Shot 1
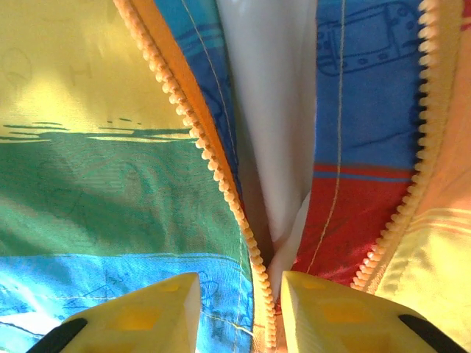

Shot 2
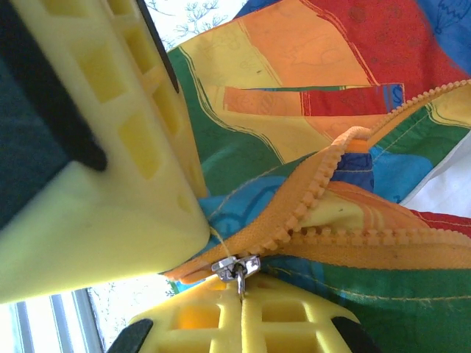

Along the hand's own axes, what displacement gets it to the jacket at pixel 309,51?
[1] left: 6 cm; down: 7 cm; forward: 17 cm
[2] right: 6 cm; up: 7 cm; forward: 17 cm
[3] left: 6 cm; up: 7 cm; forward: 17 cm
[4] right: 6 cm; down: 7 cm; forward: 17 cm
2
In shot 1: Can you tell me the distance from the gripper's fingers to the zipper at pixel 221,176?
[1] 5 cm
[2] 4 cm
2
